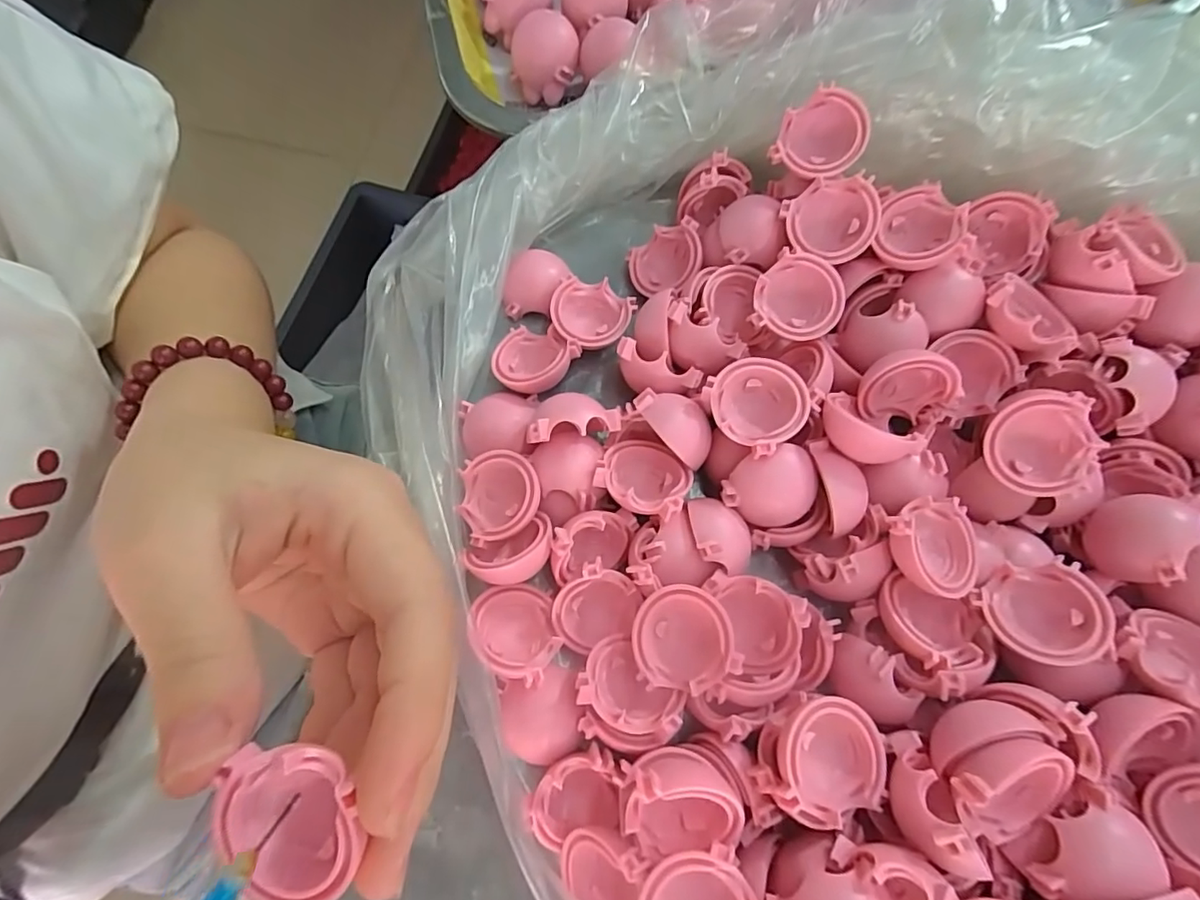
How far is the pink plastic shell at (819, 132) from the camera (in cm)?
19.2
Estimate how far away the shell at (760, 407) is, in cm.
17.6
